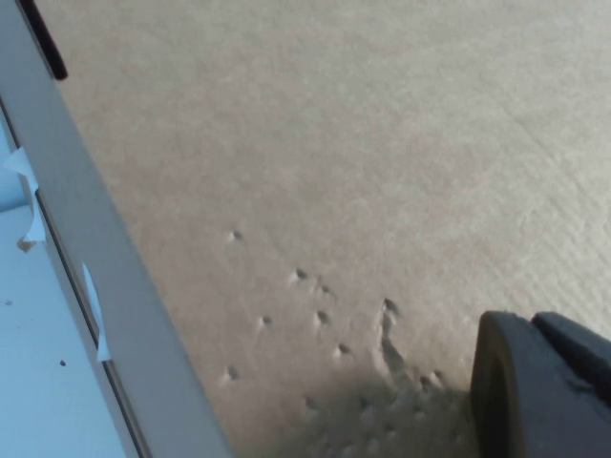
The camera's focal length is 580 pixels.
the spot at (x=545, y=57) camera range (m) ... 0.198
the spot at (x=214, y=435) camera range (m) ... 0.114
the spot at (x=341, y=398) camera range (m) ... 0.116
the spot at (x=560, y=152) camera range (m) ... 0.173
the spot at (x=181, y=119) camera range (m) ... 0.150
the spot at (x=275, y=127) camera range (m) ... 0.155
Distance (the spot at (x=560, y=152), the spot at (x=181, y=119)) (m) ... 0.110
